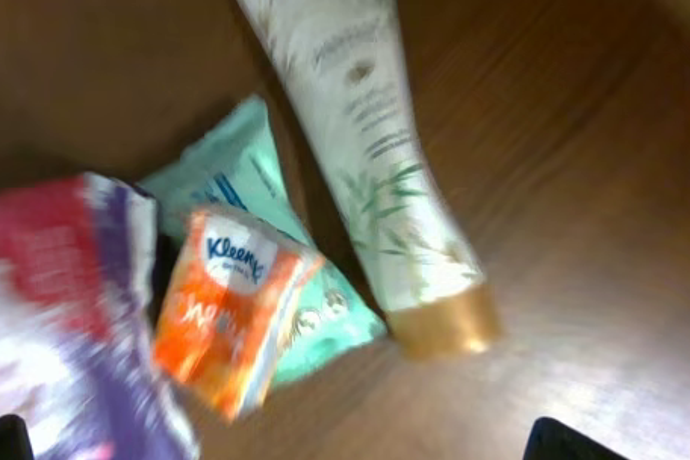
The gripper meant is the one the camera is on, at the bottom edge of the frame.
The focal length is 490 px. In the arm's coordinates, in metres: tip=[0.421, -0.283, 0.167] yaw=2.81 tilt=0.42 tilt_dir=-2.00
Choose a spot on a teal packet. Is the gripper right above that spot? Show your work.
Teal packet: pixel (224, 173)
Where the gripper would land: (262, 349)
Gap right in the image ≈ -0.017 m
Gap up in the image ≈ 0.074 m
Image right, in the arm's axes = (cos(yaw), sin(yaw)) = (cos(2.81), sin(2.81)) = (-0.946, 0.326)
Image up, in the arm's axes = (-sin(yaw), cos(yaw)) = (-0.326, -0.946)
Move = gap right × image right + gap up × image up = -0.017 × (-0.946, 0.326) + 0.074 × (-0.326, -0.946) = (-0.008, -0.076) m
Goal = tip + move = (0.421, -0.283) + (-0.008, -0.076) = (0.413, -0.359) m
Length of the move = √((-0.008)² + (-0.076)²) = 0.076 m
Lined up (within 0.02 m)? 0.076 ≥ 0.02, so no
